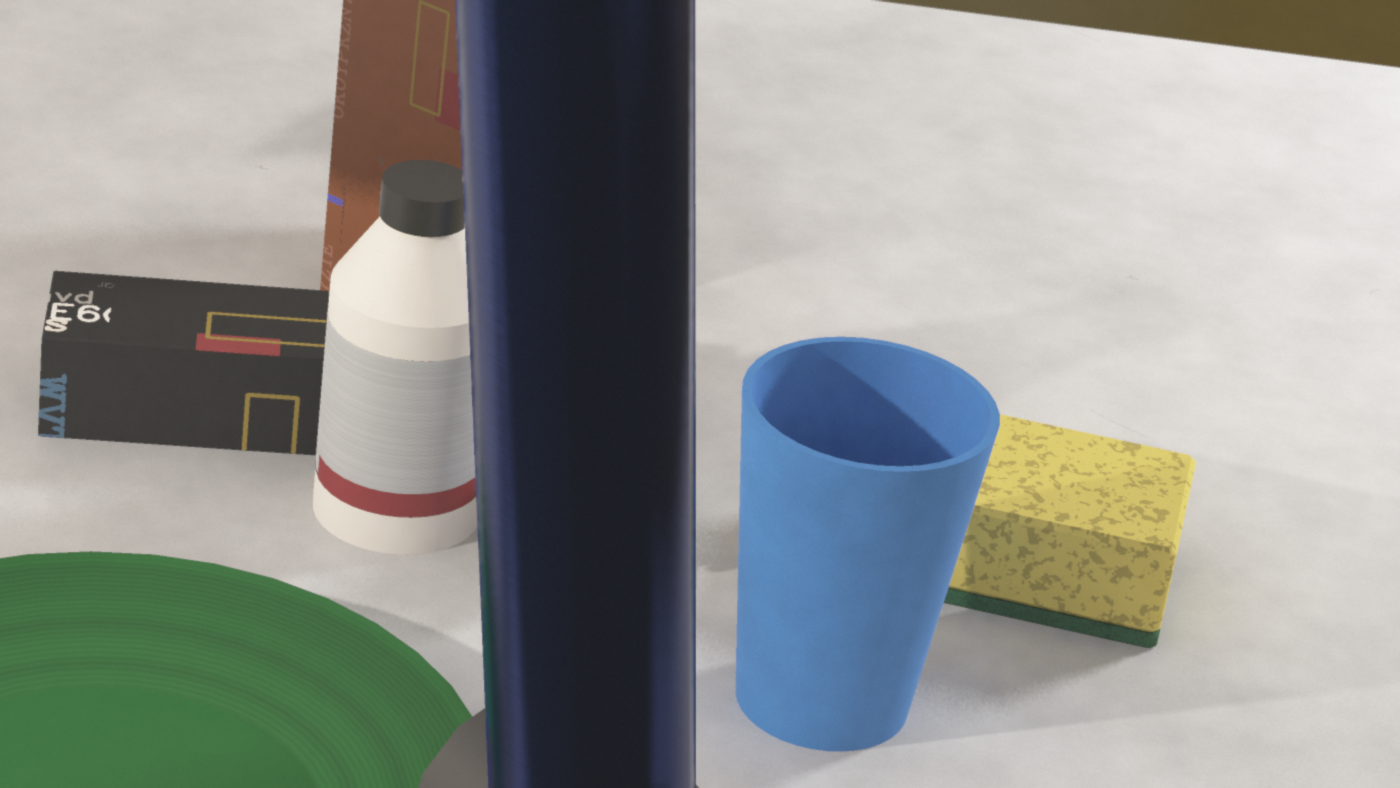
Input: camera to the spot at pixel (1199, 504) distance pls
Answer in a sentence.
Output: The spot at pixel (1199, 504) sits about 138 cm away.
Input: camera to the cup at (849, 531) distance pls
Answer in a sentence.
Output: The cup at (849, 531) sits about 116 cm away.
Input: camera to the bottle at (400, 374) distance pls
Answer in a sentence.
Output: The bottle at (400, 374) sits about 125 cm away.
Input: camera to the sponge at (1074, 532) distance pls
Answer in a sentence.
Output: The sponge at (1074, 532) sits about 128 cm away.
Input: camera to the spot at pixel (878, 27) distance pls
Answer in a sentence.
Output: The spot at pixel (878, 27) sits about 171 cm away.
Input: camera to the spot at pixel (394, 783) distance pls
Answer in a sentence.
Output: The spot at pixel (394, 783) sits about 115 cm away.
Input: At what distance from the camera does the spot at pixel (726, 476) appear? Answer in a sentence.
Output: The depth is 135 cm.
